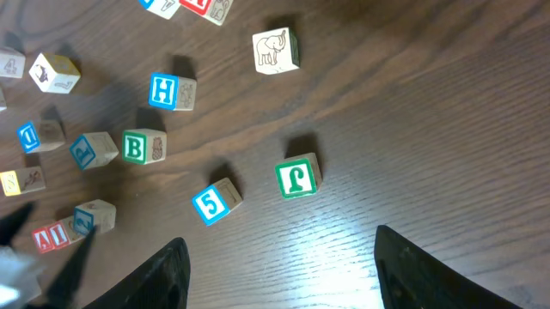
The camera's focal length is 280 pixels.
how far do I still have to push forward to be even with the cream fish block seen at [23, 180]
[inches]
8.8 in
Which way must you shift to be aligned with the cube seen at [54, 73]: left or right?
Left
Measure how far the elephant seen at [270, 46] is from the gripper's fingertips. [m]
0.171 m
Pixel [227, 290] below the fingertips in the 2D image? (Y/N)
Y
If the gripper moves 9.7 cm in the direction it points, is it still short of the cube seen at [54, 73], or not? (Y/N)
Y
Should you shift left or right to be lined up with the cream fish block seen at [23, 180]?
Left
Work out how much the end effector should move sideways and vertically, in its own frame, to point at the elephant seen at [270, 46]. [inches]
Left by 0.1 in, up by 2.2 in
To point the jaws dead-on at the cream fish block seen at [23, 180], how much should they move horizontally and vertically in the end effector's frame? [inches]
Left by 12.2 in, down by 4.0 in
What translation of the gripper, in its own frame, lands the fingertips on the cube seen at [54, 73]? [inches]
Left by 9.2 in, up by 1.0 in, forward by 9.0 in
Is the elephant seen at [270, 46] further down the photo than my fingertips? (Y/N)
N
